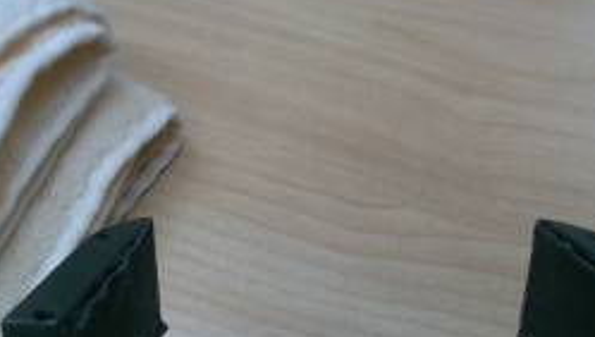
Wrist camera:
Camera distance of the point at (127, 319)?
0.081 m

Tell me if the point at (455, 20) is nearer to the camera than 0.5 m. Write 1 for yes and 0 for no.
1

